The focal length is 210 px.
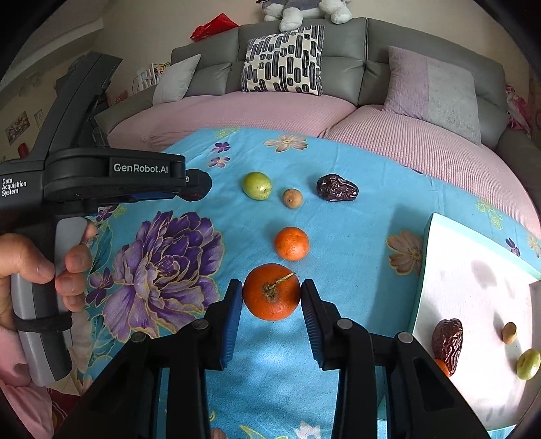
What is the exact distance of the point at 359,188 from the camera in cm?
27.9

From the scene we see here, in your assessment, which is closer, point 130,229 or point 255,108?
point 130,229

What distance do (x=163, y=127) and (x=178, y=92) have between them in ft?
1.873

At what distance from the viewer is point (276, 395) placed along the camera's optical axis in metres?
0.127

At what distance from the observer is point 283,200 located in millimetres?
267

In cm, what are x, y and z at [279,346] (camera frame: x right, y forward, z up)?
(0.8, 15.4, -9.6)

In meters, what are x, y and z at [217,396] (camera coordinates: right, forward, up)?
(-0.042, 0.126, -0.134)

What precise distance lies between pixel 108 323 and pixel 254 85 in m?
0.963

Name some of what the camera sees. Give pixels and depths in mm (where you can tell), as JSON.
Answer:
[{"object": "green fruit", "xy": [527, 363]}, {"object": "dark date", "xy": [337, 188], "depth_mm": 251}, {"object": "small brown round fruit", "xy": [291, 199], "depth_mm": 258}]

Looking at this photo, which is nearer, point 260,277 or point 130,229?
point 260,277

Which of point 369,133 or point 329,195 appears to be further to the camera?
point 369,133

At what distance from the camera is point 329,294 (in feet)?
0.596

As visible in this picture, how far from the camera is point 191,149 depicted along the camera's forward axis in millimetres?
411

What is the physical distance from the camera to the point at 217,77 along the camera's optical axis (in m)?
1.001

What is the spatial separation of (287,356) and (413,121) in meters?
0.719

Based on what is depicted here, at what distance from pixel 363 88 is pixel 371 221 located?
0.829 metres

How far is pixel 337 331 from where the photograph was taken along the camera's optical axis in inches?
2.86

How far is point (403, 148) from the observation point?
0.365 m
